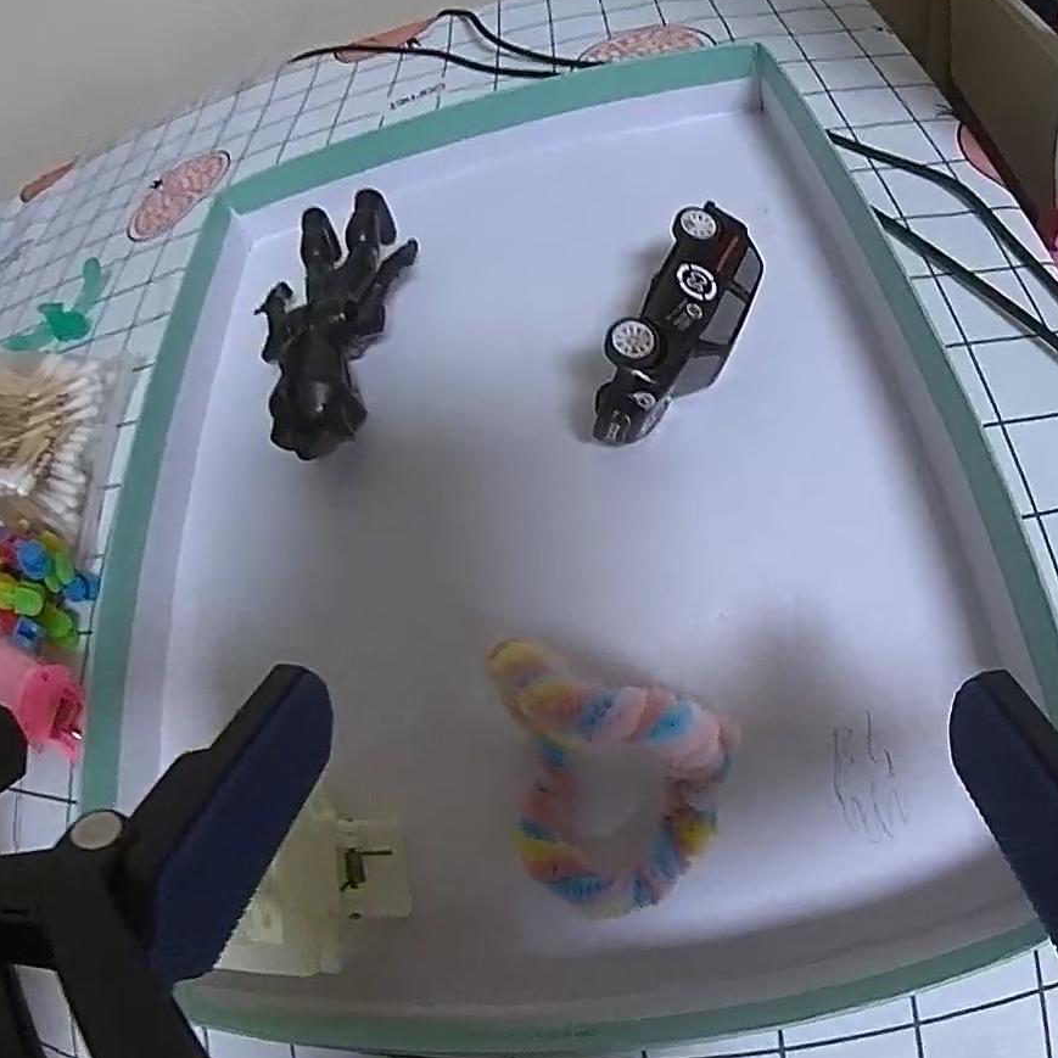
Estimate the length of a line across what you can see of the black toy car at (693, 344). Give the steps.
Actual span ≈ 2.4 cm
Edges: (640, 313), (722, 362)
Apparent span = sqrt((722 - 640)^2 + (362 - 313)^2) = 96 px
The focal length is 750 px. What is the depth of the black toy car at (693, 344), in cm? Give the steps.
Depth = focal length * actual span / apparent span = 750 * 2.4 / 96 = 18.8 cm
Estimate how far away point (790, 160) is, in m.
0.248
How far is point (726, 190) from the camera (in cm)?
25.0
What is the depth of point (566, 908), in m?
0.145
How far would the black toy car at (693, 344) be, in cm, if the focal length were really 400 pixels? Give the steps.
Depth = focal length * actual span / apparent span = 400 * 2.4 / 96 = 10.0 cm
